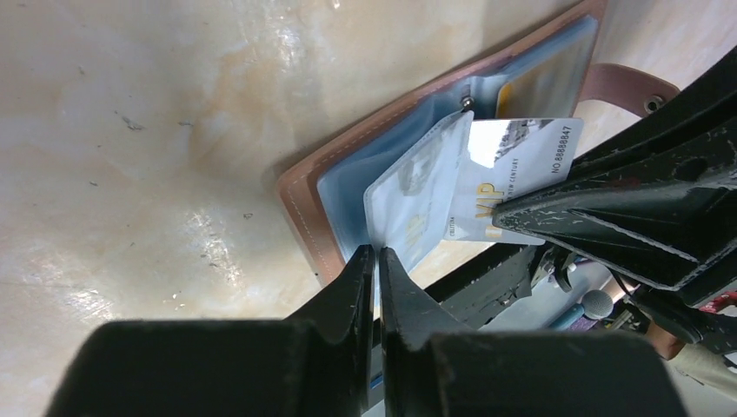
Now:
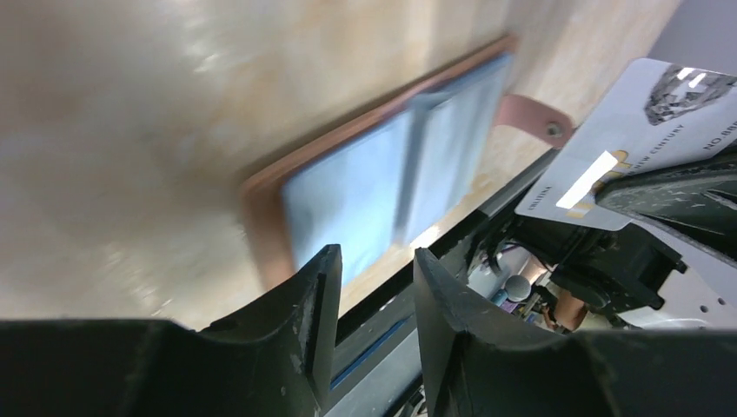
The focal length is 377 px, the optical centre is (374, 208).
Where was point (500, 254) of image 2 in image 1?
[573, 266]
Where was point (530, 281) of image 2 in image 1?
[613, 298]
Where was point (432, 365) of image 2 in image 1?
on the gripper
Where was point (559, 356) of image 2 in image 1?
on the gripper
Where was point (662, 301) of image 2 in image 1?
out of view
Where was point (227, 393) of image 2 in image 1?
on the gripper
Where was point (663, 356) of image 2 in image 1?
on the gripper
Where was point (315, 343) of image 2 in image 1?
on the gripper
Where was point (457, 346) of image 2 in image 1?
on the gripper
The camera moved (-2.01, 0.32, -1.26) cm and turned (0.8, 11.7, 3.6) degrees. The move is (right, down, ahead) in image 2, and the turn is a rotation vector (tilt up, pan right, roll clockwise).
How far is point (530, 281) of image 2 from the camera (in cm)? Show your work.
Match in image 1: (613, 298)
Lens distortion: small
Corrected for the turn = (613, 298) rotated by (-0.8, -11.7, -3.6) degrees = (521, 283)
Parallax in x = 521 - 530 = -9 px, too small to triangulate
Depth by eye ≈ 81.7 cm
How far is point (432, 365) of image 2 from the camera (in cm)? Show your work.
Match in image 1: it moves with the camera, so can't triangulate
Depth by eye ≈ 8.8 cm
